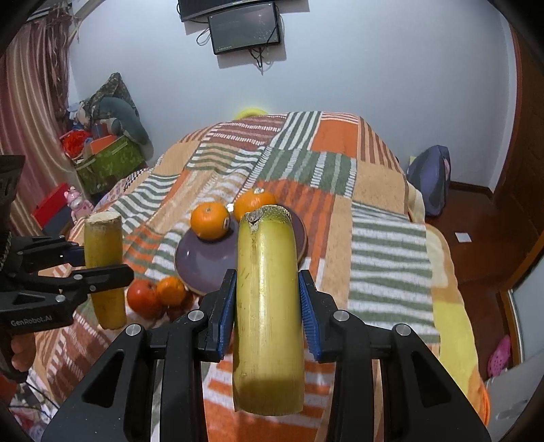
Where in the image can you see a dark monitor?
[245, 27]

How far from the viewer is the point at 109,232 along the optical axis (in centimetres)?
12.4

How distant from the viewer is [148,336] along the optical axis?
66 mm

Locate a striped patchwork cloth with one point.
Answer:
(374, 238)

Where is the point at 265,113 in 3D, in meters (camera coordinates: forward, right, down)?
(1.176, -0.005, -0.696)

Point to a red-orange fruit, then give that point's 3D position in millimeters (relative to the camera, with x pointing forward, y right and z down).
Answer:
(142, 298), at (214, -150, 89)

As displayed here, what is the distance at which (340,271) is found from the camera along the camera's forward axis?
0.244m

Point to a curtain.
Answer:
[30,135]

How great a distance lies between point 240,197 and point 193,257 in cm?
11.5

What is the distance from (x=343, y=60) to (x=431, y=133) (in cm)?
76.9

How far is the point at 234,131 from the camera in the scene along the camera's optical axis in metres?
0.550

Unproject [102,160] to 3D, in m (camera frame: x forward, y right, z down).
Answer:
(1.076, -1.135, -0.451)

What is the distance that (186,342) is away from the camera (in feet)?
0.200

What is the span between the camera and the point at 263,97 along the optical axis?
111.7 centimetres

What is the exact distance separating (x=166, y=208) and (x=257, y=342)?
1.256 ft

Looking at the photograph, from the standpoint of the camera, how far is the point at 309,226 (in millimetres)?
313

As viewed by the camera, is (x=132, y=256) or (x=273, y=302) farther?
(x=132, y=256)

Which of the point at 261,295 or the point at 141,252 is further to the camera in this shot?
the point at 141,252

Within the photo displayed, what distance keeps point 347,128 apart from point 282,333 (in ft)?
1.908

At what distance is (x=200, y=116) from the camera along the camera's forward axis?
49.31 inches

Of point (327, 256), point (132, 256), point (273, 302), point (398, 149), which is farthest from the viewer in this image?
point (398, 149)
